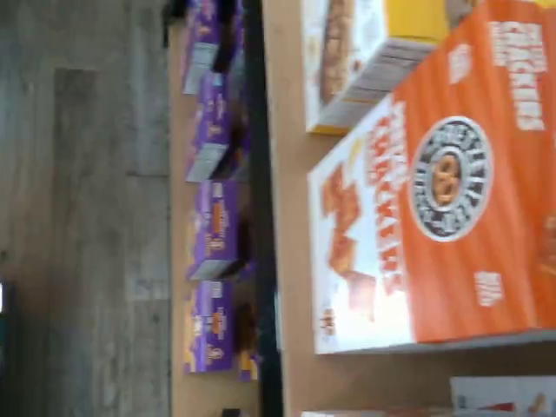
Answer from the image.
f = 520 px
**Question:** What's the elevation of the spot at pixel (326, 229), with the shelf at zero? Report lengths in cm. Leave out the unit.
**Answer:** 3.5

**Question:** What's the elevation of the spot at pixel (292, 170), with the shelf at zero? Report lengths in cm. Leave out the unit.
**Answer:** 0.0

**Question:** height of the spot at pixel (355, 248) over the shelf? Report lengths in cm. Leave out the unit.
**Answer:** 7.8

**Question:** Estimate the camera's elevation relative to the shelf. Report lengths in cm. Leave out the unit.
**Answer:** 36.4

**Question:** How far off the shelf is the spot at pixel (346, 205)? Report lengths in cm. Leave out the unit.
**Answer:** 6.9

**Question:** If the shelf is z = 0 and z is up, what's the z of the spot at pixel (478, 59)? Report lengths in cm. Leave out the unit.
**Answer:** 20.1

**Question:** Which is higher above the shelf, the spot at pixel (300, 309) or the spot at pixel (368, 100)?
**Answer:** spot at pixel (368, 100)

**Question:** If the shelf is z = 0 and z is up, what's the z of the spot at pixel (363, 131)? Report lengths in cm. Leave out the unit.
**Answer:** 9.6

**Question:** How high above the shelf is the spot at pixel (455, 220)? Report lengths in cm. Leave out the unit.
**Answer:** 17.5

